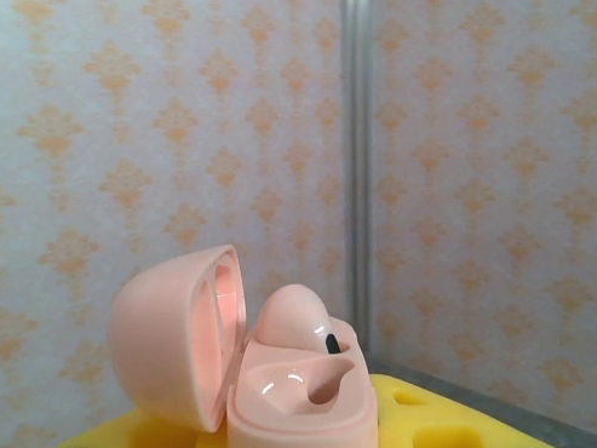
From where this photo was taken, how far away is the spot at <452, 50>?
approx. 69.1 cm
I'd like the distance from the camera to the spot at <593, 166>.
approx. 60.3 cm
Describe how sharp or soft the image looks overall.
The image looks somewhat soft and grainy, with little fine detail.
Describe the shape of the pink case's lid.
The lid is a hollow, smoothly rounded dome.
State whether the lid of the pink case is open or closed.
The lid of the pink case is open.
